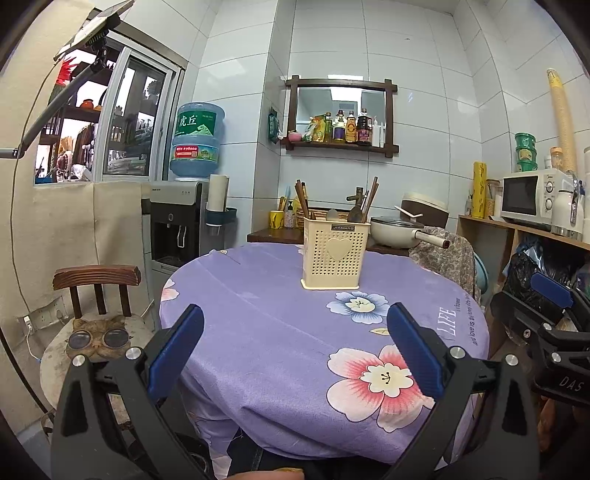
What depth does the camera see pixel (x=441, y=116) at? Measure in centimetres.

approximately 116.6 centimetres

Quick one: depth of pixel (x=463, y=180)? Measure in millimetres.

approximately 1212 millimetres

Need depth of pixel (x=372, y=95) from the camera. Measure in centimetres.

approximately 126.5 centimetres

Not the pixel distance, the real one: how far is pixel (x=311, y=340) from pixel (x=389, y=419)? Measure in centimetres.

approximately 16.4 centimetres

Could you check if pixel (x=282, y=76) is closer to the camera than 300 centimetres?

yes

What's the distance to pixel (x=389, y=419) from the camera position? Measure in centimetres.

approximately 16.5 centimetres

